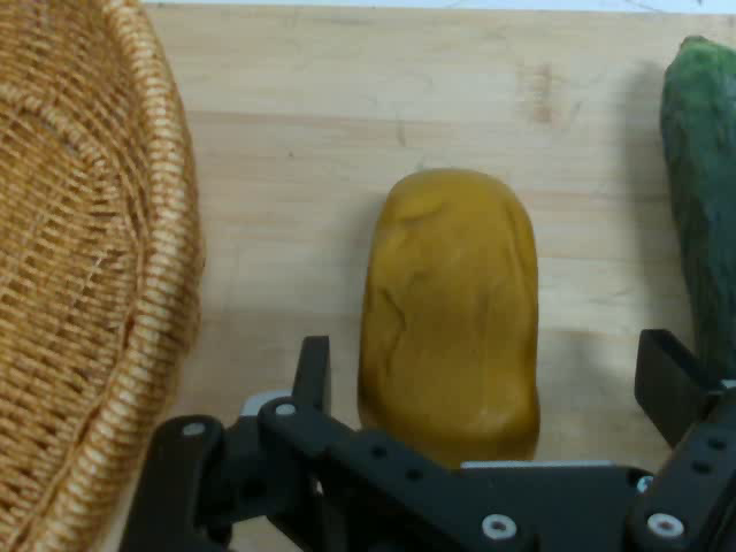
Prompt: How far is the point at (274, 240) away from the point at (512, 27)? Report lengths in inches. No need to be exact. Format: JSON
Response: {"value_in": 5}

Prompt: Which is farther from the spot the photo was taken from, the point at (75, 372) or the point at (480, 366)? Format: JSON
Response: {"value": "point at (75, 372)"}

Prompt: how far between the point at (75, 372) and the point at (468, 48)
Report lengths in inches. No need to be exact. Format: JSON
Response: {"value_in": 7}

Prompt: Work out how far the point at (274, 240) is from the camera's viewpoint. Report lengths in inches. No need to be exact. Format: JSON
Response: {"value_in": 10}

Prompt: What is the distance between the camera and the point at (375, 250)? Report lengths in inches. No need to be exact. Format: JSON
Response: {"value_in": 7}

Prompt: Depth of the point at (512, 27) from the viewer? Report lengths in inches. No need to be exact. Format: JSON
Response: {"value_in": 10}

